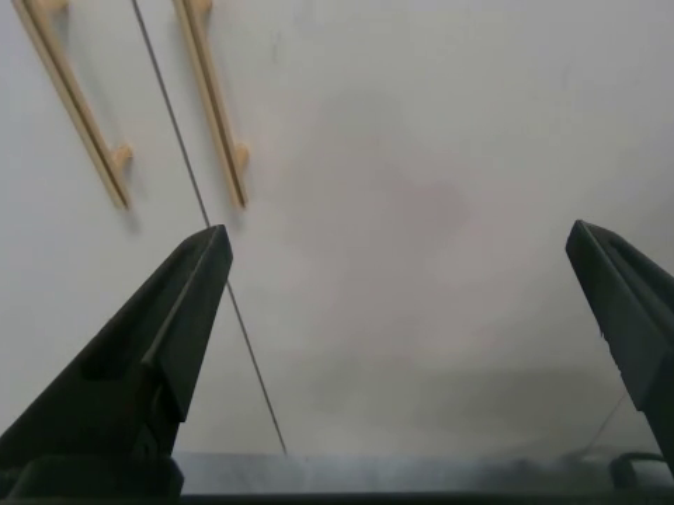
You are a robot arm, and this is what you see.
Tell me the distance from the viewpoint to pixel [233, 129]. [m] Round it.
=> 0.28 meters
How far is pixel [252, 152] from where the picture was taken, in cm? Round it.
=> 29 centimeters
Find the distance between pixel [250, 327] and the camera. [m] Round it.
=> 0.42 meters
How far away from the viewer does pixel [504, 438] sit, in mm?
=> 588 millimeters
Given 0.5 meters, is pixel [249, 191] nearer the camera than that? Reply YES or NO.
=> YES
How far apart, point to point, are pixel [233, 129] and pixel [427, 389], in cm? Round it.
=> 35 centimeters
